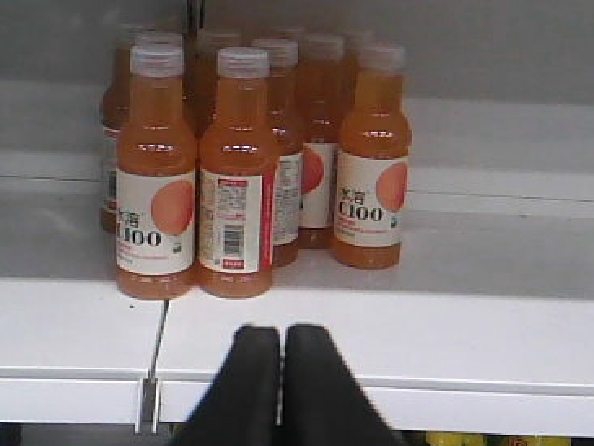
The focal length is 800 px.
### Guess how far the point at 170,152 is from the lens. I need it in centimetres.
61.1

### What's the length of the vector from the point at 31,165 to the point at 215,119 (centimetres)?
31.0

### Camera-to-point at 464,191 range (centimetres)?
89.1

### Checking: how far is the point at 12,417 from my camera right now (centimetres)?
54.3

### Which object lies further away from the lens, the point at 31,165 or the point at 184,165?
point at 31,165

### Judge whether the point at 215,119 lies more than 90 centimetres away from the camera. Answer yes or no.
No

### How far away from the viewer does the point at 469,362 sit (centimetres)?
59.6

